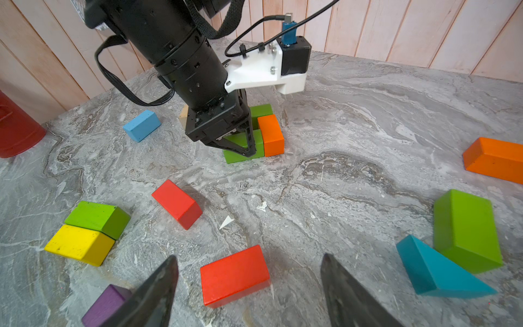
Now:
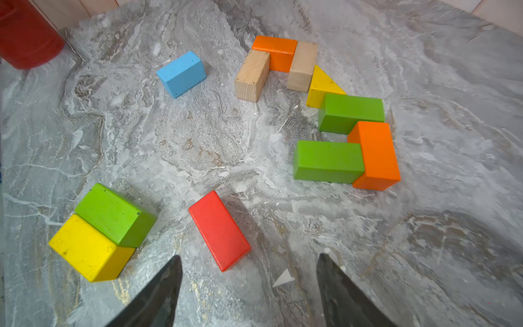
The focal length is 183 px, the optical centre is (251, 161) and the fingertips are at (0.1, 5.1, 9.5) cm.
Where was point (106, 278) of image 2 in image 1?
[92, 263]
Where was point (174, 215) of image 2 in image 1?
[144, 211]
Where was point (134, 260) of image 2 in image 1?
[114, 249]
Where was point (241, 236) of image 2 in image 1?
[193, 202]
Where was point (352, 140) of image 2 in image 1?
[255, 128]
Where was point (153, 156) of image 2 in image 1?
[124, 181]
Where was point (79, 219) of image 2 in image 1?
[69, 226]
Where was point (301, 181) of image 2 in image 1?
[232, 164]
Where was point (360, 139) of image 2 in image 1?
[259, 126]
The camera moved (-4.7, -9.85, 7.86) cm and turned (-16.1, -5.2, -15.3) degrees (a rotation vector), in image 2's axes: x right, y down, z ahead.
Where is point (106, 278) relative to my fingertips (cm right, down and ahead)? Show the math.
Same point in image 1: (92, 263)
Lens distortion: small
Corrected for the turn = (92, 263) rotated by (16.1, 5.2, 15.3) degrees = (117, 164)
Disparity in y = 164 - 278 = -114 px
Pixels from centre = 164 - 161 = 3 px
Depth = (focal length · move down - pixels from centre · move ahead) / disparity = (183 · (-9.85) - 3 · 7.86) / (-114) = (-1802.55 - 23.58) / (-114) = -1826.13 / (-114) = 16.0 cm
Right of the camera ≈ -12.7 cm
Down from the camera ≈ 9.6 cm
From the fingertips = (right, down, depth) - fingertips = (-12.7, 9.6, 16.0) - (0.1, 5.1, 9.5) = (-12.8, 4.5, 6.5) cm
Would the fingertips close on that exact spot? no
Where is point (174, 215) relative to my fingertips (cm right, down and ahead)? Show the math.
Same point in image 1: (144, 211)
Lens distortion: small
Corrected for the turn = (144, 211) rotated by (16.1, 5.2, 15.3) degrees = (164, 132)
Disparity in y = 132 - 215 = -83 px
Pixels from centre = 132 - 161 = -29 px
Depth = (focal length · move down - pixels from centre · move ahead) / disparity = (183 · (-9.85) - (-29) · 7.86) / (-83) = (-1802.55 - (-227.94)) / (-83) = -1574.61 / (-83) = 19.0 cm
Right of the camera ≈ -7.9 cm
Down from the camera ≈ 5.3 cm
From the fingertips = (right, down, depth) - fingertips = (-7.9, 5.3, 19.0) - (0.1, 5.1, 9.5) = (-8.0, 0.2, 9.5) cm
Would the fingertips close on that exact spot? no
